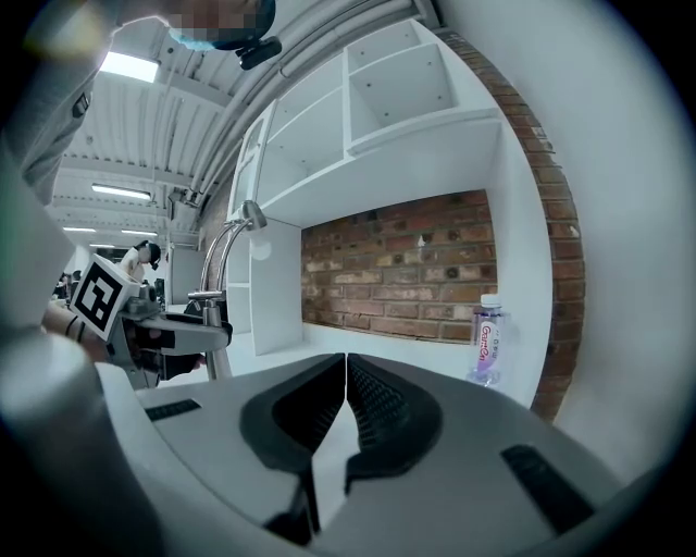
Question: Point <259, 283> is how far from the camera? Don't use digits.
Answer: fifty-three centimetres

Question: i need the depth for point <342, 209>
Don't use digits.
Answer: fifty-three centimetres

Question: How far from the camera would you say point <480, 366> is? Don't use digits.
Answer: nineteen centimetres

Question: What's the depth to point <326, 209>? Don't use digits.
Answer: fifty-three centimetres

Question: does the camera sit more than 120 centimetres from point <330, 291>
Return a boolean.
Answer: false

Question: Give me the depth of point <235, 274>. Don't use digits.
Answer: sixty-seven centimetres

Question: If I'm looking through this camera, how far away is point <375, 196>? Don't use digits.
Answer: forty-four centimetres

